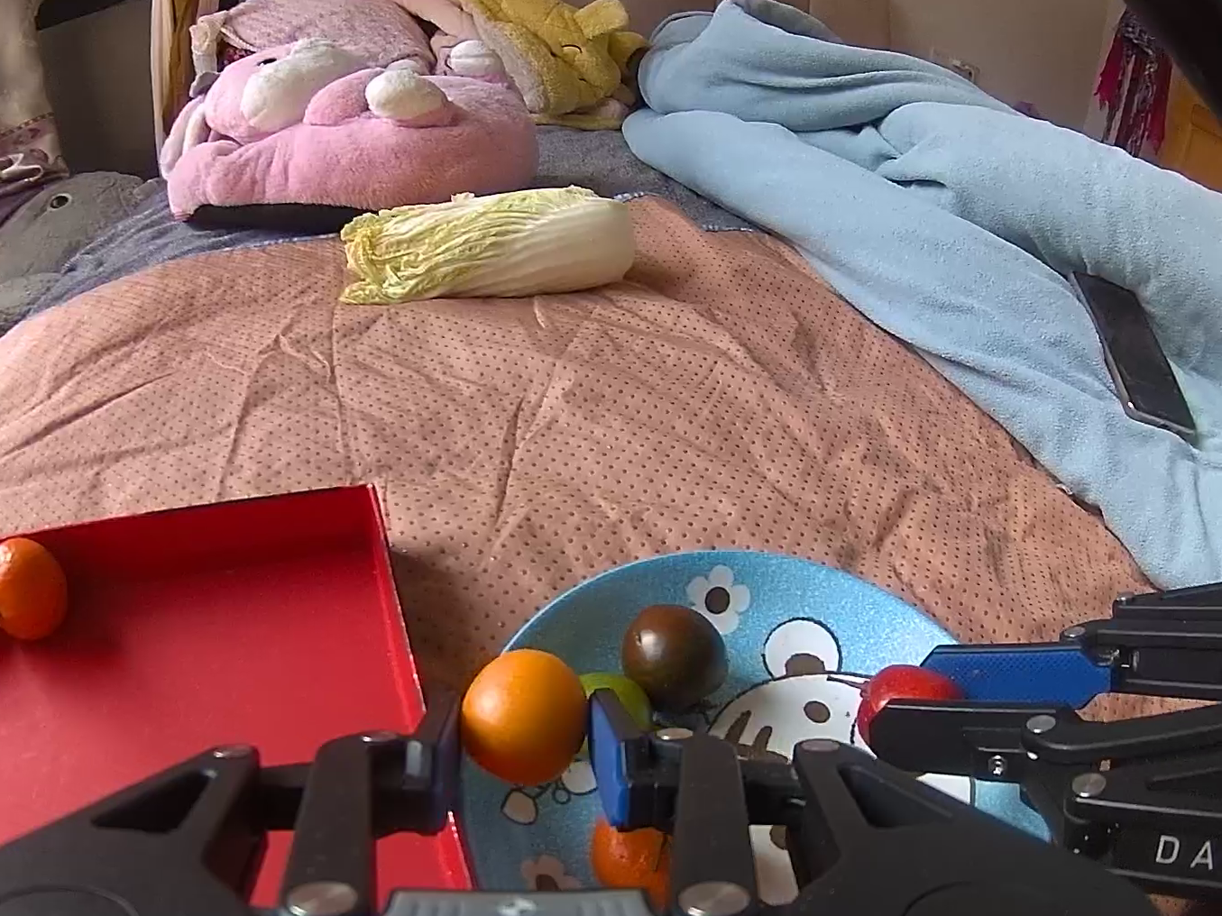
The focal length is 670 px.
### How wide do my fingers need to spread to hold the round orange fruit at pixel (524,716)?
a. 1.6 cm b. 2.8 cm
b. 2.8 cm

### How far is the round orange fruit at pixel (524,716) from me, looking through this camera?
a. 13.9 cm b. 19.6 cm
a. 13.9 cm

